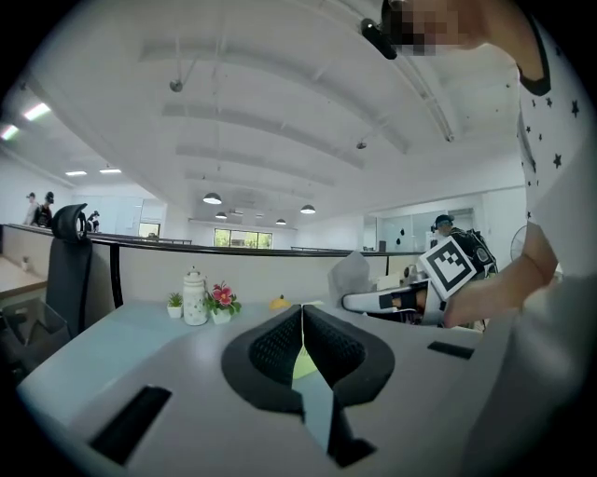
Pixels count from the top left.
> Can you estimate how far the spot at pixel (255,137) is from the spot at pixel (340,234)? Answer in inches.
163.6 inches
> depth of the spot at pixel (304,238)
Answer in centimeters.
680.9 centimeters
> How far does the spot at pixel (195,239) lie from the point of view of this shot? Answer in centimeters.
511.0 centimeters
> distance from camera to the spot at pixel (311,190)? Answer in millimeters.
5527 millimeters
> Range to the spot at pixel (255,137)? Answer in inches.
115.2 inches
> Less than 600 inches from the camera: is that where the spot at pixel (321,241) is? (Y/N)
Y
